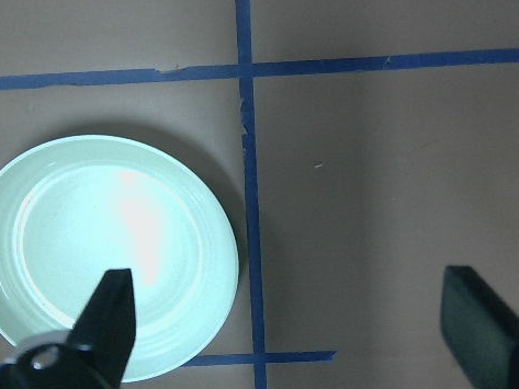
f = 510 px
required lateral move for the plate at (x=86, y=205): Left.
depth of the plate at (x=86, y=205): 38.2 centimetres.
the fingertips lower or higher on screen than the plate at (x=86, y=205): Lower.
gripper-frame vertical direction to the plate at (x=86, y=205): Down.
